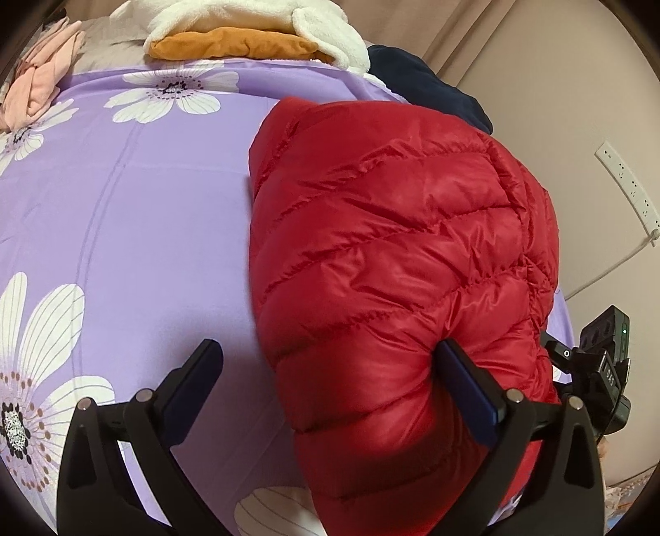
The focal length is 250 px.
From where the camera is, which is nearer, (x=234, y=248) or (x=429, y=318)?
(x=429, y=318)

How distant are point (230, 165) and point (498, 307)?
272 millimetres

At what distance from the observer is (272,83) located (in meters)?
0.36

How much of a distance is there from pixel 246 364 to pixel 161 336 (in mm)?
64

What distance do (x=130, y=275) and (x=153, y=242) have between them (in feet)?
0.11

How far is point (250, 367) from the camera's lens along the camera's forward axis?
0.16 m

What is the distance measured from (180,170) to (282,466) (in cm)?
27.3

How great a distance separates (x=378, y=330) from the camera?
9.1cm

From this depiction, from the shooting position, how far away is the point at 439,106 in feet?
1.33

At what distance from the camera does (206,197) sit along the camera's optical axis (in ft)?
0.70

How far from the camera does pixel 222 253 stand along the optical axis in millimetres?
195

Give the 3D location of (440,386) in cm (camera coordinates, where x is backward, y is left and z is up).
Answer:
(-9.6, -4.7, -5.0)

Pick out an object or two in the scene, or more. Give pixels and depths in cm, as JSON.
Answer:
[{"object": "bed", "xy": [136, 230], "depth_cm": 16.6}, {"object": "folded puffer jacket", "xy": [395, 264], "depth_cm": 9.6}]

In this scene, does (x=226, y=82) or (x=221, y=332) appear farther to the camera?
(x=226, y=82)

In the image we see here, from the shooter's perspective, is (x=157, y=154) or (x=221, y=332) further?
(x=157, y=154)

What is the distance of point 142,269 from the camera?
0.16 meters

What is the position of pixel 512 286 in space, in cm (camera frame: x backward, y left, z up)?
(-10.9, -9.4, -0.8)

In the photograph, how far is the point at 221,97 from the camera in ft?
1.08
